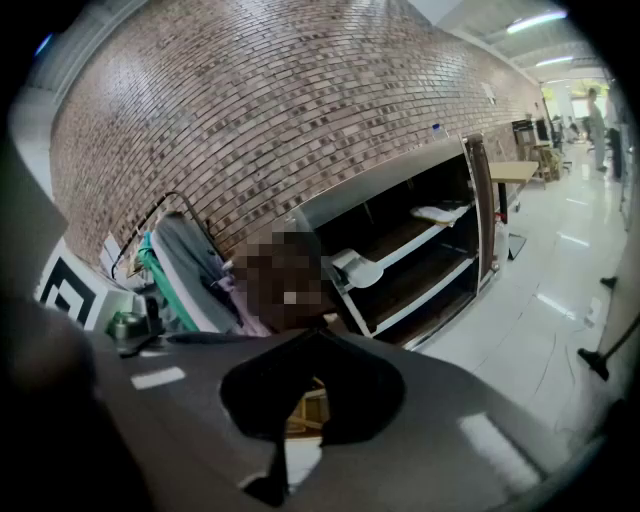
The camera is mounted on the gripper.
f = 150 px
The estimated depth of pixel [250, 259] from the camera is 45cm.
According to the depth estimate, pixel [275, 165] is 81cm from the camera.
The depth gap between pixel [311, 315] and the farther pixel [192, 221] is 23cm.
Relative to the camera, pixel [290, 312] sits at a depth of 52cm.
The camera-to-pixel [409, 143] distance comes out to 87cm.
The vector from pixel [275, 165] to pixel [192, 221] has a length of 62cm.
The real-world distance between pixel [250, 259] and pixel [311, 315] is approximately 29cm.
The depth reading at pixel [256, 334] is 67cm.
